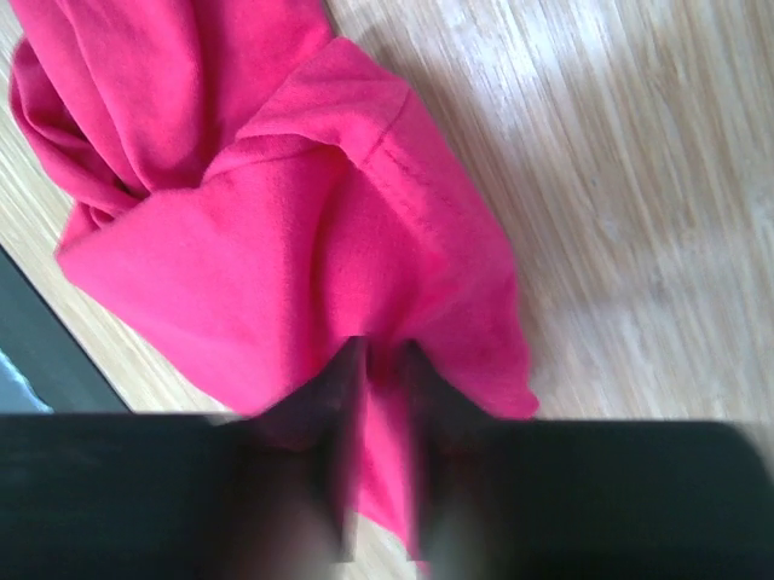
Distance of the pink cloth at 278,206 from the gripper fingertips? ~0.053 metres
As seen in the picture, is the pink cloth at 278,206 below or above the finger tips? above
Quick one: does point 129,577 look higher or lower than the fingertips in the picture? lower
